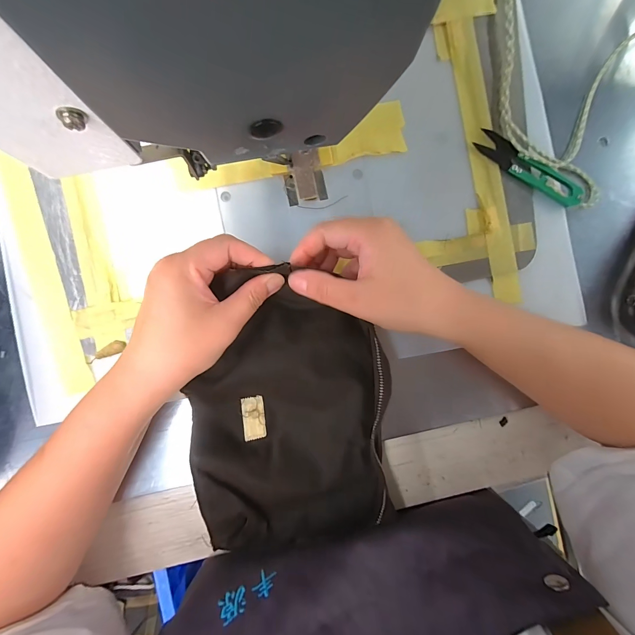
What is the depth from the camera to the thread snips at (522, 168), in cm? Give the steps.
Edges: (474, 142), (576, 205)
Actual span parallel to the image plane ≈ 10.7 cm
Span in pixels = √((576 − 474)² + (205 − 142)²) = 120 px
Focal length ≈ 300 px
Depth = focal length × actual span ÷ span in pixels = 300 × 10.7 ÷ 120 = 26.8 cm
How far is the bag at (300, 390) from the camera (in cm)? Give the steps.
Edges: (283, 263), (283, 547)
Actual span parallel to the image plane ≈ 22.6 cm
Span in pixels = 547 − 263 = 284 px
Depth = focal length × actual span ÷ span in pixels = 300 × 22.6 ÷ 284 = 23.9 cm
